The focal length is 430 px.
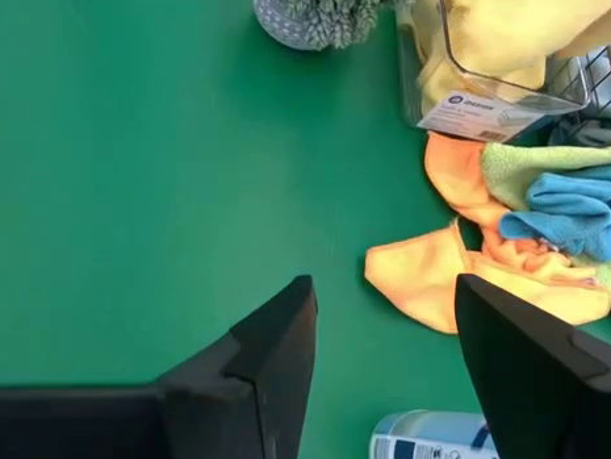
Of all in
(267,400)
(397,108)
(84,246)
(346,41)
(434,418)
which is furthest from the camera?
(397,108)

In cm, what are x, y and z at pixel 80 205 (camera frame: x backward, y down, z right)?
(-32.2, -1.7, -16.2)

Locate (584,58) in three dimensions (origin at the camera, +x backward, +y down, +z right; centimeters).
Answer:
(-41.0, -17.5, 28.5)

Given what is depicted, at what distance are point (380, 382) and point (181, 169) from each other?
232 millimetres

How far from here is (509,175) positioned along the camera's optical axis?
14.66 inches

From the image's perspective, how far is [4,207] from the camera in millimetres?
308

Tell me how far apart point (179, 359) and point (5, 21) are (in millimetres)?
300

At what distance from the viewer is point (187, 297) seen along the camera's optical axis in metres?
0.318

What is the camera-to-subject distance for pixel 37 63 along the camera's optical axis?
0.352 m

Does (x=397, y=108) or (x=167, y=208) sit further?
(x=397, y=108)

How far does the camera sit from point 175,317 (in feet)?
1.022

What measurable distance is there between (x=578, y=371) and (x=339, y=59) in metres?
0.432

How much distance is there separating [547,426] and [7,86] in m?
0.405

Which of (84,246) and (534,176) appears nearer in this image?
(84,246)

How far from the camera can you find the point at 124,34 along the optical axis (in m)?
0.383

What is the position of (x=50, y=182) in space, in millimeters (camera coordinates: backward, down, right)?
(-322, -34, -183)

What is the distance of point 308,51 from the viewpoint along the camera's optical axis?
1.423 feet

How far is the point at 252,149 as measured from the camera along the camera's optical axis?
1.235 feet

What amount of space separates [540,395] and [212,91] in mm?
374

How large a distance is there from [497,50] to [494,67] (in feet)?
0.050

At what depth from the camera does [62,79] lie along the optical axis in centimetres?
35.3

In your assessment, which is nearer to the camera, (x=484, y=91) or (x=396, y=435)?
(x=396, y=435)

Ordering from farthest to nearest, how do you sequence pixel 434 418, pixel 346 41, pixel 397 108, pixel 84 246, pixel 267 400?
1. pixel 397 108
2. pixel 346 41
3. pixel 84 246
4. pixel 434 418
5. pixel 267 400
